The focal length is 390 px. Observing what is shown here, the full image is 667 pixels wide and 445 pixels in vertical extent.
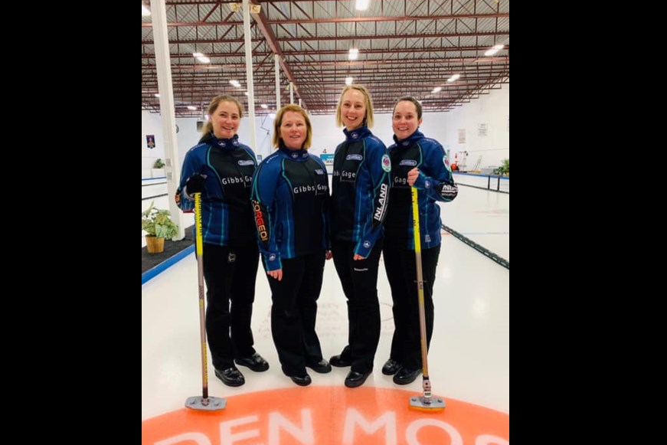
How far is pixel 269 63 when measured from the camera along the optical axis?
1767 cm

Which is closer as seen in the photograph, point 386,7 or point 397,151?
point 397,151

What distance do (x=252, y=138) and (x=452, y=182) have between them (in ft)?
34.9

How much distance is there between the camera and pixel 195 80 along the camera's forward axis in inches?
943

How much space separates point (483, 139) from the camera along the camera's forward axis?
2542cm

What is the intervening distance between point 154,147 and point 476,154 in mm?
22116

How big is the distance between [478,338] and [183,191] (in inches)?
95.5

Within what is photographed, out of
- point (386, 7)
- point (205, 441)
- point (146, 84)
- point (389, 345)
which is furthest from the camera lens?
point (146, 84)

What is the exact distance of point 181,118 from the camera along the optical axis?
3198 cm

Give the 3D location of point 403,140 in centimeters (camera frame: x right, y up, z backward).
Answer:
(42, 50, -239)

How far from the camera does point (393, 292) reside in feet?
8.25

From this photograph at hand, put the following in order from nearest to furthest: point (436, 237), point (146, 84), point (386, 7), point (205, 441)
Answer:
1. point (205, 441)
2. point (436, 237)
3. point (386, 7)
4. point (146, 84)

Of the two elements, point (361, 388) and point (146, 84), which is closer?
point (361, 388)

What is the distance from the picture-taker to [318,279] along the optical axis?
2.49 m

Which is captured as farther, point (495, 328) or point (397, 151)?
point (495, 328)

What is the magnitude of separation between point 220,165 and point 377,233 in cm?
102

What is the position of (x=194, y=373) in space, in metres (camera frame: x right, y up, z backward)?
(-0.94, -1.02, -2.61)

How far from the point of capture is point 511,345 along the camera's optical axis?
1.50m

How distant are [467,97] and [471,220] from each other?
22.7 meters

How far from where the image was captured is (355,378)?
2.43m

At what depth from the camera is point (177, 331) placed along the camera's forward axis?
3.25m

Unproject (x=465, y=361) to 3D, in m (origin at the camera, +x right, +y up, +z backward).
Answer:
(0.92, -0.97, -2.74)

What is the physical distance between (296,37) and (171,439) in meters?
15.0
